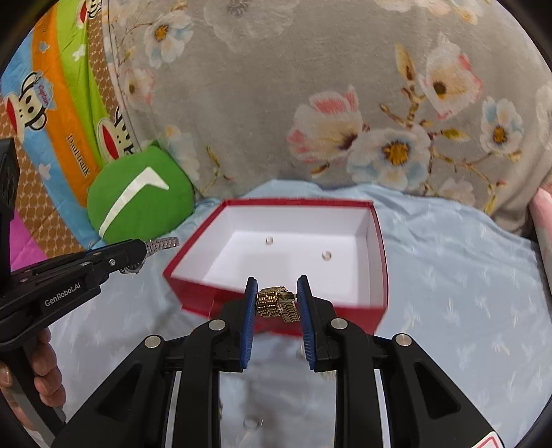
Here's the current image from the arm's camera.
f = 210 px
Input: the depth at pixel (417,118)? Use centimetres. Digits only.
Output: 33.9
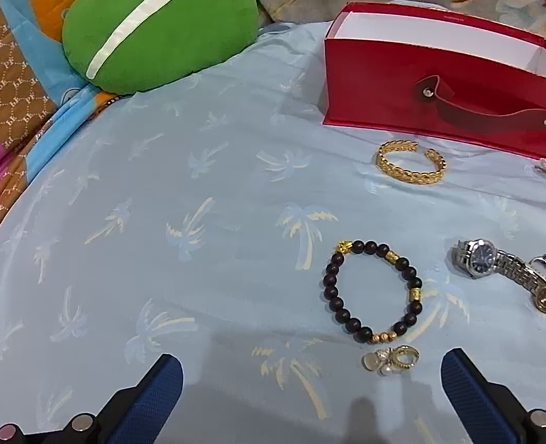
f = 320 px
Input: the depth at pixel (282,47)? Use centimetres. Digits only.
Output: 46.9
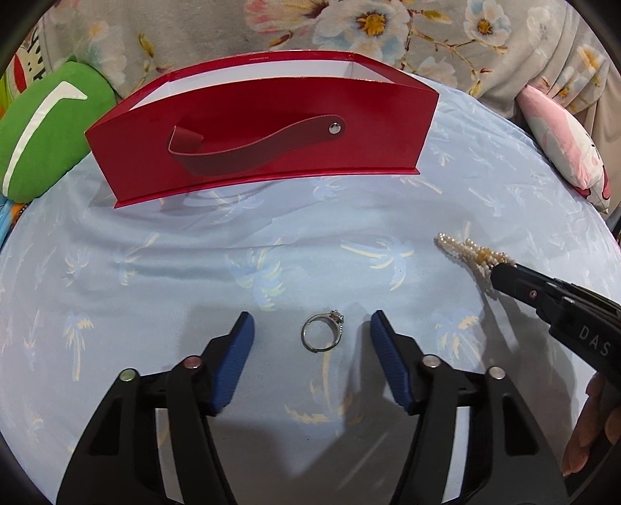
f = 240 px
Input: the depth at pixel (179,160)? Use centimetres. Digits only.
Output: 14.5
